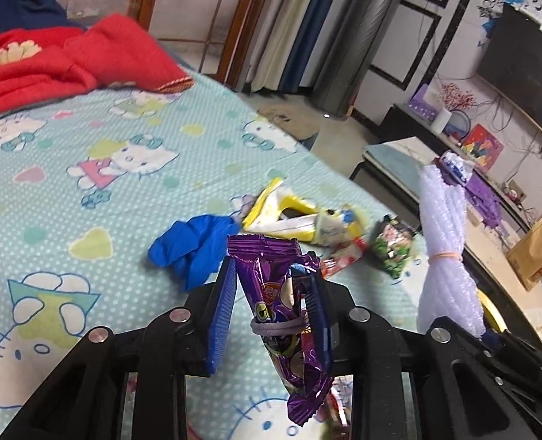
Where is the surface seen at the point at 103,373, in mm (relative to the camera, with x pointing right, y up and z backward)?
(-43, -41, -52)

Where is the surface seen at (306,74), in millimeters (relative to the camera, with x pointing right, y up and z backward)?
(334, 1325, -2222)

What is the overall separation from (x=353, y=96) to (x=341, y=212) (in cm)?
230.8

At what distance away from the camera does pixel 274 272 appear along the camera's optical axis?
0.113 m

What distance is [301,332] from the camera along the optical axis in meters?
0.099

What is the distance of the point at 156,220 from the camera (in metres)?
0.224

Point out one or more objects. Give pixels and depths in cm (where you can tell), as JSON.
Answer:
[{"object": "red blanket", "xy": [23, 69]}, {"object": "silver cylinder", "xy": [363, 29], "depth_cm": 171.8}, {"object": "purple snack wrapper", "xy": [288, 317], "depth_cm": 10.1}]

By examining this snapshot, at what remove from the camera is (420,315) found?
0.183m

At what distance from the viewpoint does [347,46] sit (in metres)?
1.864

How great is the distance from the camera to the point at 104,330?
66 millimetres

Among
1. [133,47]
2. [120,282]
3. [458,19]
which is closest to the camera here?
[120,282]

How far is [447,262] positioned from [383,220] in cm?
14.1

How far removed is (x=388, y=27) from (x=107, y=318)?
2.673m

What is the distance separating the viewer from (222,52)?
1800 millimetres

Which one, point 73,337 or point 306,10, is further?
point 306,10

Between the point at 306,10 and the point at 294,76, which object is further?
the point at 294,76

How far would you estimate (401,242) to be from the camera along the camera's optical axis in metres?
0.294

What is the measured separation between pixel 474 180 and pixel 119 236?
1.321 m
